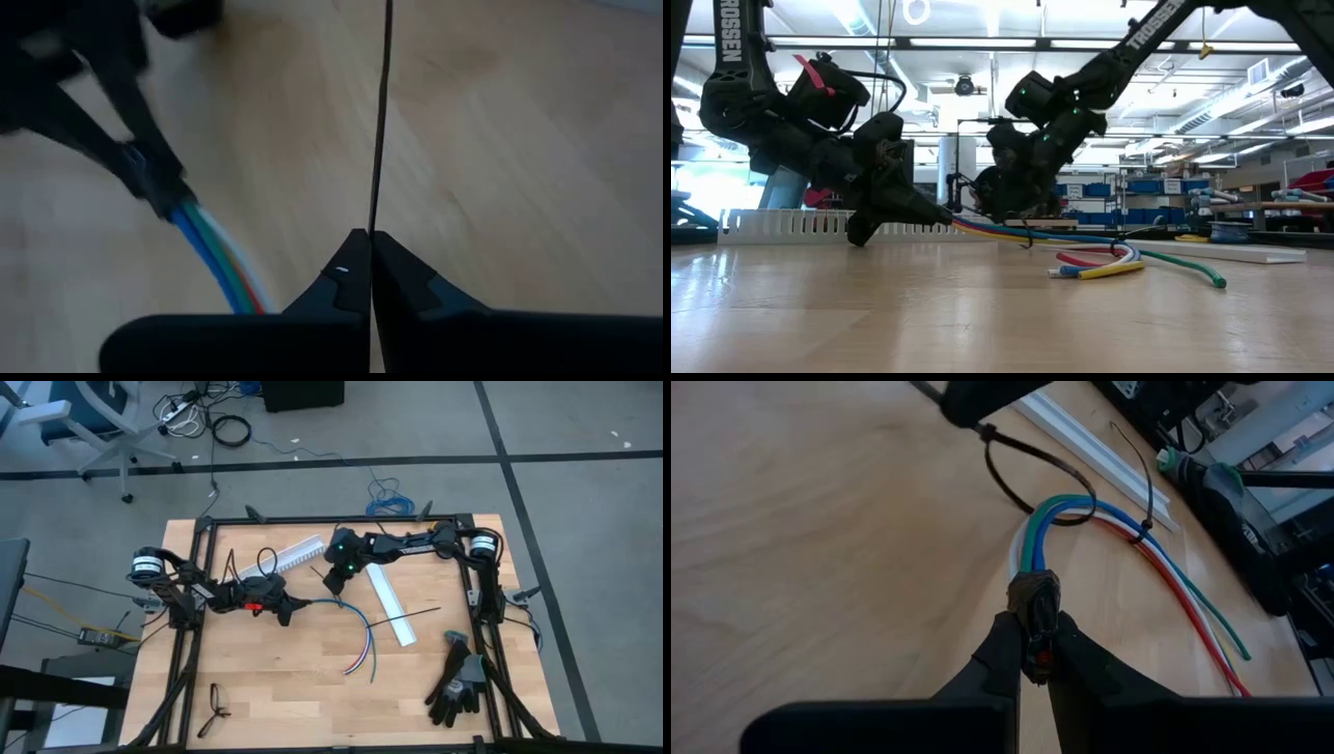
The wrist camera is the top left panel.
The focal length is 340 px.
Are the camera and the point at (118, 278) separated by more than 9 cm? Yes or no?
yes
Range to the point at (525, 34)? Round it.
13 cm
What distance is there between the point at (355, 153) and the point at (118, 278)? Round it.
17 cm
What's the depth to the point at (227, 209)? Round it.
18 cm
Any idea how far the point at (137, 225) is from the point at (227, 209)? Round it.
7 cm
